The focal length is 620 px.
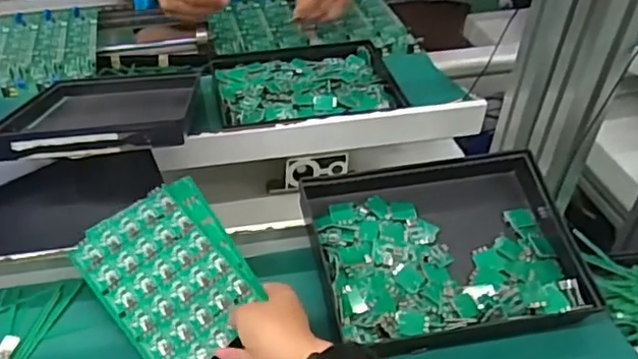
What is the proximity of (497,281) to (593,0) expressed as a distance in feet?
0.83

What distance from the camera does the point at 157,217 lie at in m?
0.56

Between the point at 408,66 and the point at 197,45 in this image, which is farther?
the point at 197,45

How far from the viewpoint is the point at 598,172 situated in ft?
3.28

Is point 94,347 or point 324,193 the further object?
point 324,193

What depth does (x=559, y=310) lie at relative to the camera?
55.8cm

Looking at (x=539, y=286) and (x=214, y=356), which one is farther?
(x=539, y=286)

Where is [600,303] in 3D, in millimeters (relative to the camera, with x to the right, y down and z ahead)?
(232, 105, 552)

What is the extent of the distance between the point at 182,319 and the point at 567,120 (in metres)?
0.41

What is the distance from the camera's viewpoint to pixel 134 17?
1105mm

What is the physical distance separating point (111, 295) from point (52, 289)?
0.08 m

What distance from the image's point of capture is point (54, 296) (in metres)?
0.55

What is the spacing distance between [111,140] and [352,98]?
338 millimetres

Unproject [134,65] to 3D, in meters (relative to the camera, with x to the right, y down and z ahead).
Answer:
(-0.333, -0.205, 1.104)

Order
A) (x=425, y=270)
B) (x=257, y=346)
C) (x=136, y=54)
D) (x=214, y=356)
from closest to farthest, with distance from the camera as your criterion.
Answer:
(x=257, y=346), (x=214, y=356), (x=425, y=270), (x=136, y=54)

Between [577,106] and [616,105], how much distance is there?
490mm

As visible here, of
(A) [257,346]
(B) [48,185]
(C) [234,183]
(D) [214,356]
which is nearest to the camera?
(A) [257,346]

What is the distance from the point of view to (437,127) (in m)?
0.80

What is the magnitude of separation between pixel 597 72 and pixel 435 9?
4.238 ft

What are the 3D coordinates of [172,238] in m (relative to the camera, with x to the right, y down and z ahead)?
(-0.134, 0.054, 0.554)

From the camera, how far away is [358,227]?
586 millimetres

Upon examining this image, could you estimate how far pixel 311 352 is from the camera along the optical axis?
1.287ft

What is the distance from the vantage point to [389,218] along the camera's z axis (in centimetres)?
59.9
